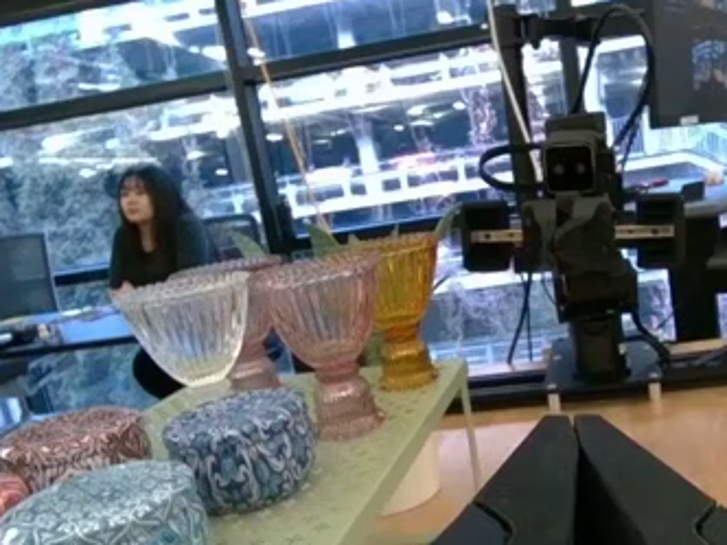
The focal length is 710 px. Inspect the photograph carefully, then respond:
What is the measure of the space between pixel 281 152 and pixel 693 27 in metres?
2.624

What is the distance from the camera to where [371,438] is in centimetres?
36.7

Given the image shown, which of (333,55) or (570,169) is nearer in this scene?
(570,169)

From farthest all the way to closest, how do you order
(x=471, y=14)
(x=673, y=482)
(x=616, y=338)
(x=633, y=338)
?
(x=471, y=14) > (x=633, y=338) > (x=616, y=338) > (x=673, y=482)

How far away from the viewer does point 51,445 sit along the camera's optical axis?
0.334 meters

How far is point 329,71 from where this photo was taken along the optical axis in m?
3.448

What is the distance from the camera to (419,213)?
3424 mm

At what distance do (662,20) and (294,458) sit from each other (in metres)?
1.008

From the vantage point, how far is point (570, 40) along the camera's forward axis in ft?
4.236

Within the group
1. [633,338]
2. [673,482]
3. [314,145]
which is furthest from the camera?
[314,145]

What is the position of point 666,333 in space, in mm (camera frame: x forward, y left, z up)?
(1042, -473, -94)

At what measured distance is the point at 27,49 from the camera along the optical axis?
3.782m

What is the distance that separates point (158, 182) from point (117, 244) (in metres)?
0.311

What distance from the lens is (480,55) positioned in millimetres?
3257

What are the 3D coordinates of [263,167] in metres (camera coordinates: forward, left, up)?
(3.569, 0.450, 0.493)

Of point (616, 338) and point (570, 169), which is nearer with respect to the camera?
point (570, 169)

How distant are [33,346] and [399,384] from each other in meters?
2.057

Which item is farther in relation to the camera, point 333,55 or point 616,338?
point 333,55

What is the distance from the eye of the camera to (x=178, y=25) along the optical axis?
3578mm

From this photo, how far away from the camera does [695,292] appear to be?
1043 mm

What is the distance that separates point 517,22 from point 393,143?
2166 mm

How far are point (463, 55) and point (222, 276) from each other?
3100 mm

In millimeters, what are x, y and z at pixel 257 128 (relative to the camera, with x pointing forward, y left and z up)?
(3551, 476, 674)
